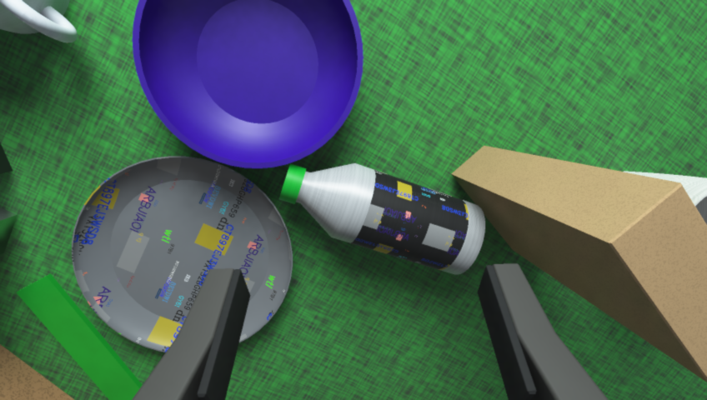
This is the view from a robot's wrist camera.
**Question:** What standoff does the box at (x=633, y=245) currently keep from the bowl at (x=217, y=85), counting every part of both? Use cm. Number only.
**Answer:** 11.2

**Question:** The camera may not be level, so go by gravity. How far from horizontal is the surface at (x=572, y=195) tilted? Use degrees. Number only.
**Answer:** 90

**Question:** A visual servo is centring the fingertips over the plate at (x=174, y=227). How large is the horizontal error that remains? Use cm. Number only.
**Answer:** 14.6

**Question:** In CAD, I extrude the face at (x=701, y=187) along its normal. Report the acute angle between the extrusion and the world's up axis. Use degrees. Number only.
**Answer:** 88

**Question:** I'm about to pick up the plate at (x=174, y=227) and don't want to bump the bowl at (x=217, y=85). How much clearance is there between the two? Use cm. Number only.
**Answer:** 1.4

